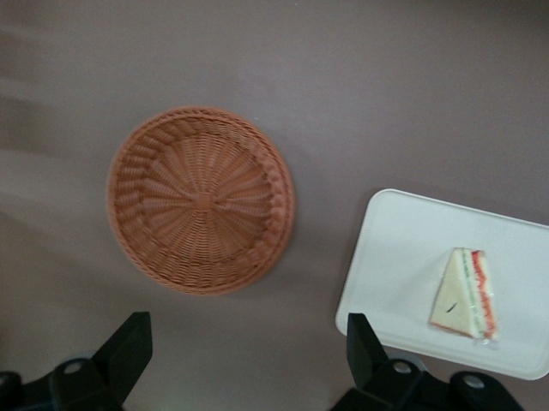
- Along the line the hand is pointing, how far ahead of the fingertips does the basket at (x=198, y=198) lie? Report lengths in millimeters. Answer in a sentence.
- Depth-wise, along the approach, the basket at (x=198, y=198) lies in front of the fingers by 394 mm.
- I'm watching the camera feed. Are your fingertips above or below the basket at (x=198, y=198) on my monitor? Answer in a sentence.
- In the picture, the fingertips are below the basket at (x=198, y=198).
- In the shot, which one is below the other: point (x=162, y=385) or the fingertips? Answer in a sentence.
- In the shot, point (x=162, y=385) is below the fingertips.
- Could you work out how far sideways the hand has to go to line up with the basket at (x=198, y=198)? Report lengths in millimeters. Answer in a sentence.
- Taken left-right from the claw, the basket at (x=198, y=198) is located 115 mm to the left.
